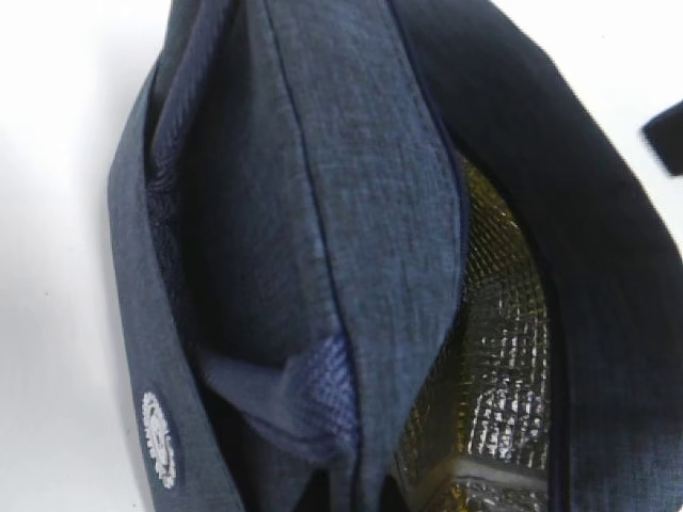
From the lens, the spot at pixel (x=121, y=99) is about 32 cm away.
The spot at pixel (x=65, y=442) sits 24 cm from the camera.
The spot at pixel (x=65, y=325) sits 26 cm from the camera.
